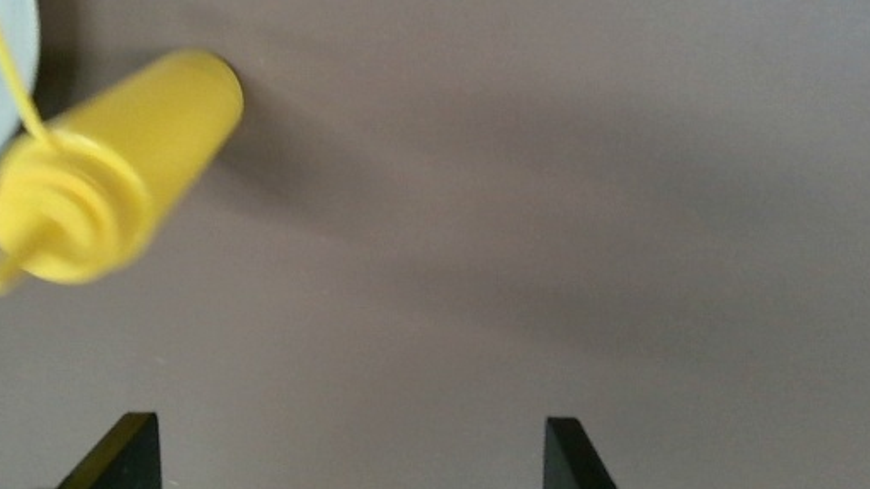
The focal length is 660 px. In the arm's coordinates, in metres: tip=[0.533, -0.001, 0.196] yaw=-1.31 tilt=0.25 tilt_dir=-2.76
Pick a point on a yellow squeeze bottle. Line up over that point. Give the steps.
Yellow squeeze bottle: at (81, 193)
Where the gripper would land: (364, 170)
Offset right in the picture ≈ -0.081 m
Offset up in the picture ≈ 0.044 m (measured parallel to the ground, though from here the point appears below the landing spot)
Picture right, in the arm's axes = (cos(yaw), sin(yaw)) = (cos(-1.31), sin(-1.31)) = (0.258, -0.966)
Picture up, in the arm's axes = (-sin(yaw), cos(yaw)) = (0.966, 0.258)
Move = offset right * picture right + offset up * picture up = -0.081 * (0.258, -0.966) + 0.044 * (0.966, 0.258) = (0.022, 0.090) m
Goal = tip + move = (0.533, -0.001) + (0.022, 0.090) = (0.555, 0.089) m
Length of the move = sqrt(0.022^2 + 0.090^2) = 0.093 m
Already lined up (within 0.02 m)? 0.093 >= 0.02, so no
